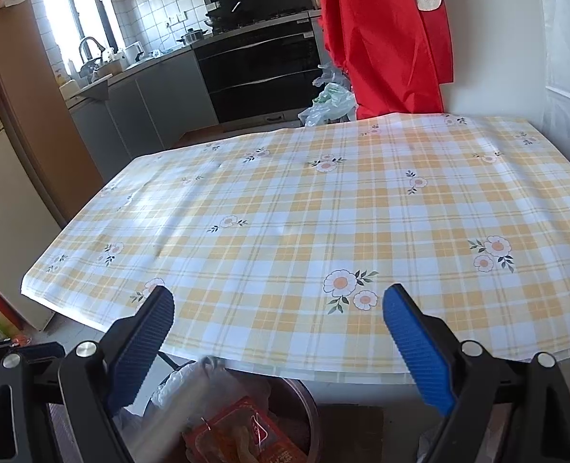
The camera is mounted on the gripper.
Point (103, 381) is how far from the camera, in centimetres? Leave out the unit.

6

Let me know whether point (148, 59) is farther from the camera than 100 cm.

yes

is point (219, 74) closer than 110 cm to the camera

no

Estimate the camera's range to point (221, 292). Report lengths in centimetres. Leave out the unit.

37

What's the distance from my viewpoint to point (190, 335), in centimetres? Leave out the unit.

33

